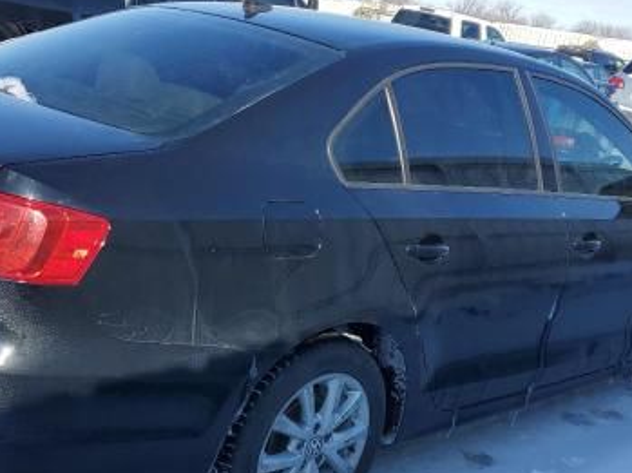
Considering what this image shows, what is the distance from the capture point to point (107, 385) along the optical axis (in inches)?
91.1

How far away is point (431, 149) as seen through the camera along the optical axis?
3.24m

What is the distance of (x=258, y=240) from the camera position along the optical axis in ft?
8.43

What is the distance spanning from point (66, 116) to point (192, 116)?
37 cm

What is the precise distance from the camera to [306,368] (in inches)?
109

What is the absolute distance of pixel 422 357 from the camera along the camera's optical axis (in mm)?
3188

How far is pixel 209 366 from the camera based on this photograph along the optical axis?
249 centimetres

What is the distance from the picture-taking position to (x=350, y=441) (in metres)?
3.05

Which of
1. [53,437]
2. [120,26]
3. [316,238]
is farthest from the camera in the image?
[120,26]

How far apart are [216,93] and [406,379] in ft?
3.82

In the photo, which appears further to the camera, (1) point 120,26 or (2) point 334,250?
(1) point 120,26

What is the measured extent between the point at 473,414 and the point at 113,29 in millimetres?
1991

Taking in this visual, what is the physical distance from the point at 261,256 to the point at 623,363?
2517 mm

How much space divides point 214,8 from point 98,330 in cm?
176

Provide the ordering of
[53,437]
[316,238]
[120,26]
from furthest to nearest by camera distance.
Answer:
1. [120,26]
2. [316,238]
3. [53,437]

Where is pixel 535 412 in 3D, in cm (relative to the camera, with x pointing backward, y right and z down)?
(-444, 105, 84)

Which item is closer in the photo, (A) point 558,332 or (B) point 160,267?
(B) point 160,267

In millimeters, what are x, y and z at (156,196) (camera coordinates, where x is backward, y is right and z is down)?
(-2384, -413, -103)

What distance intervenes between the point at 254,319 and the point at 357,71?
0.94 m

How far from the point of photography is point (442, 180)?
3.26 meters

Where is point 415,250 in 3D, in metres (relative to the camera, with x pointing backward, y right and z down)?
(-3.05, 0.33, 0.05)

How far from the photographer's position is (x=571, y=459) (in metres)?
3.98

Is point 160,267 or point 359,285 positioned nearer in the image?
point 160,267
